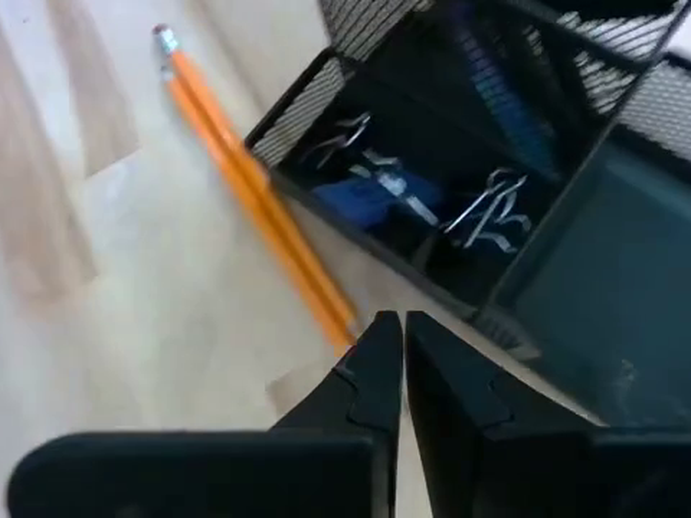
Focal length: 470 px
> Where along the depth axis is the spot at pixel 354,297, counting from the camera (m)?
0.188 m.
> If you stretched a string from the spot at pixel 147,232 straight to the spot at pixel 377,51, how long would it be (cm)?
12.9 cm.
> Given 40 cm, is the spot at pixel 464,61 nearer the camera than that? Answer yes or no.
Yes.
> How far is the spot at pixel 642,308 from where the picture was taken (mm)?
168 mm.
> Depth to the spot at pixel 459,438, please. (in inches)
2.6 in.
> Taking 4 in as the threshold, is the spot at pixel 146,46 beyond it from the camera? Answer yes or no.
Yes.
